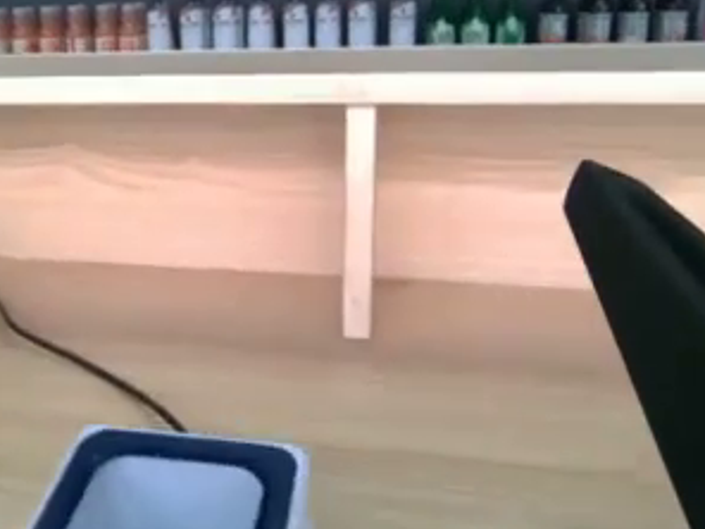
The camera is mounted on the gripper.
Q: Compute the depth of the spot at (x=129, y=177) in camera coordinates.
A: 62.8 cm
Q: How far is the spot at (x=136, y=189) to the spot at (x=448, y=160)?
A: 25.4 cm
Q: The spot at (x=256, y=282) closer than 90 cm to the lens?
A: yep
